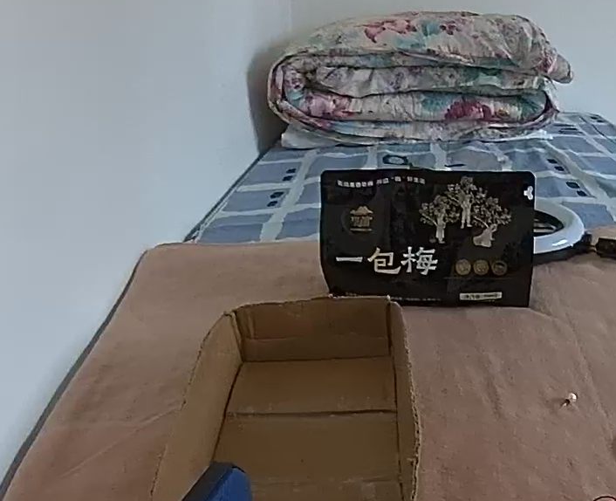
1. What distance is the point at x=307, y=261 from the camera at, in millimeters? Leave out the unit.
730
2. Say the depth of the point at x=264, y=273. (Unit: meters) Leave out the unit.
0.715
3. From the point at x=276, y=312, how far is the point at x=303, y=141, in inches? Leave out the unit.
35.3
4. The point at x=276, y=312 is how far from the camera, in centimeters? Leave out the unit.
51.7
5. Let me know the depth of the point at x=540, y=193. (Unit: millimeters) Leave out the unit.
930
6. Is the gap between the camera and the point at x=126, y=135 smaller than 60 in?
yes
